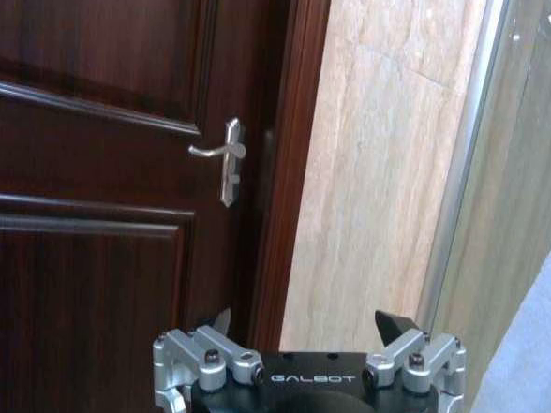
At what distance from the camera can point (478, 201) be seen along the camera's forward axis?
950 mm

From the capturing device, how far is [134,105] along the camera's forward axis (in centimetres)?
60.6

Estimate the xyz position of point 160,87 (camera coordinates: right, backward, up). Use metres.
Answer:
(-0.226, -0.618, 0.177)

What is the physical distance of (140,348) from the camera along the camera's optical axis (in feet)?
2.291

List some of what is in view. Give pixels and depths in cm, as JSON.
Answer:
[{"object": "door handle", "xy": [231, 152], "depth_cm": 65.6}]

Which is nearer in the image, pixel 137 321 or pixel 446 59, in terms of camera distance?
pixel 137 321

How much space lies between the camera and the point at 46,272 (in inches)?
23.52

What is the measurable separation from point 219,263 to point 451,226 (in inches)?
26.06

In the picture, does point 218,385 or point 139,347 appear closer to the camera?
point 218,385

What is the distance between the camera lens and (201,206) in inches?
27.28

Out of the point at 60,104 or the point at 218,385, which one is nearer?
the point at 218,385

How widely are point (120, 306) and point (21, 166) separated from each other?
10.50 inches

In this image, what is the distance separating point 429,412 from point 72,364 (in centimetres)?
74.6

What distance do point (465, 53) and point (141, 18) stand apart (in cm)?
80.4

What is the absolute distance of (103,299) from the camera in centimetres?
64.7

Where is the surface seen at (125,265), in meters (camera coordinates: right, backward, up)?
(-0.315, -0.651, -0.093)

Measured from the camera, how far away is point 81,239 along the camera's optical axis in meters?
0.610

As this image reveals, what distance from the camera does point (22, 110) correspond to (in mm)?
540
